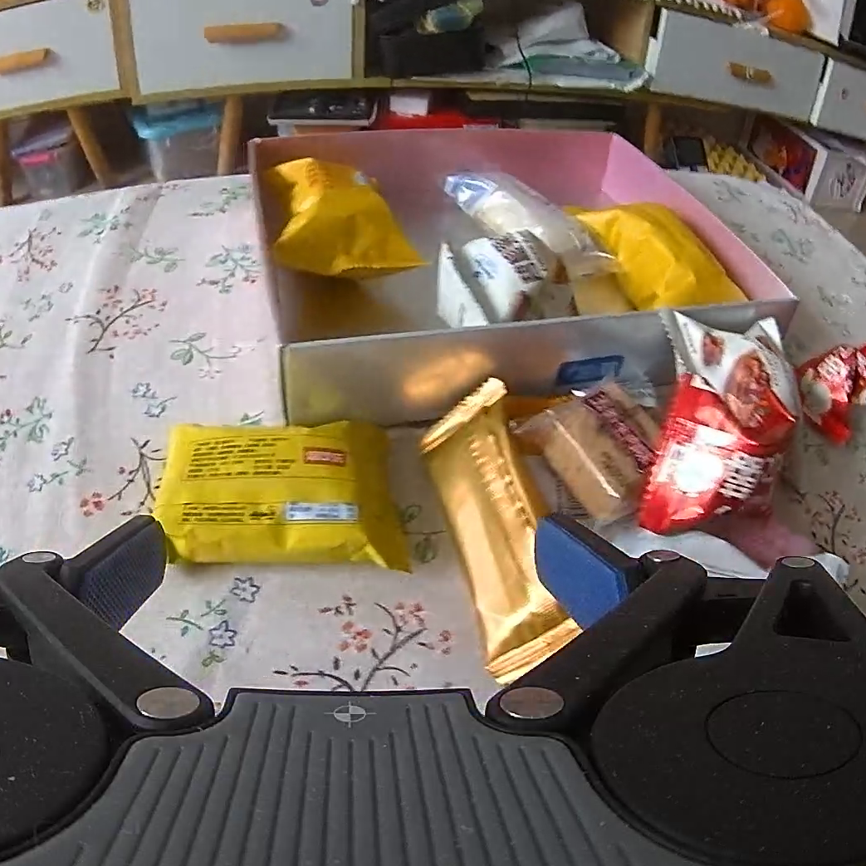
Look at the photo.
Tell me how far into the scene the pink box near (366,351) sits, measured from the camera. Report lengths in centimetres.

21.6 centimetres

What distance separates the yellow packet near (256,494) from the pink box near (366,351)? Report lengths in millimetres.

62 millimetres

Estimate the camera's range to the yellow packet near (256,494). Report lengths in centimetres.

20.0 centimetres

